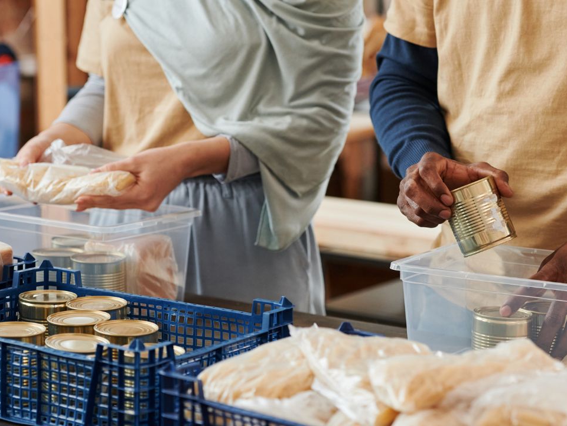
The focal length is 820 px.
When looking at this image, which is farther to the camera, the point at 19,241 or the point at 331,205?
the point at 331,205

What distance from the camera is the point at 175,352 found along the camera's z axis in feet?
3.02

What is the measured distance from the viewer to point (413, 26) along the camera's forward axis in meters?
1.40

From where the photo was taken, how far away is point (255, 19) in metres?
1.53

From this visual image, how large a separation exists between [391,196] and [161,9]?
2946mm

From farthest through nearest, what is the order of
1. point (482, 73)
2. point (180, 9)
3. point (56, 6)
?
1. point (56, 6)
2. point (180, 9)
3. point (482, 73)

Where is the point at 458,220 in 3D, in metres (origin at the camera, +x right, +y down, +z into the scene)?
(0.22, 0.01, 1.05)

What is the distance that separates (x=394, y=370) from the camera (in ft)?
2.23

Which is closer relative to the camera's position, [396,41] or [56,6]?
[396,41]

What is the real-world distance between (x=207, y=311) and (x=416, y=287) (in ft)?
0.87

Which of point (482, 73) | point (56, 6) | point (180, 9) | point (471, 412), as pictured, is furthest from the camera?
point (56, 6)

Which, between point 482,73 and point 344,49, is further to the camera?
point 344,49

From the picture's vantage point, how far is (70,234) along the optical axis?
133 cm

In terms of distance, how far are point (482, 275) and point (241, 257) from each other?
754mm

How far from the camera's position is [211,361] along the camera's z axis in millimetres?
852

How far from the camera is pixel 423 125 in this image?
1366 millimetres

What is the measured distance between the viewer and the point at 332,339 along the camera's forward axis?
0.78 meters

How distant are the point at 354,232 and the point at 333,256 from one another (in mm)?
116

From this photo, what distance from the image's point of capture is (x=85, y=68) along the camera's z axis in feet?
5.76

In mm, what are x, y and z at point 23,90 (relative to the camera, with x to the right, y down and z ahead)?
(-1163, -546, 3675)

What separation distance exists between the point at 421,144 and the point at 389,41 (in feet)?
0.86

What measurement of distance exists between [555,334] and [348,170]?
10.2ft

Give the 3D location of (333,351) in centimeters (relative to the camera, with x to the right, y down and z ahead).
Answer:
(5, 13, 76)
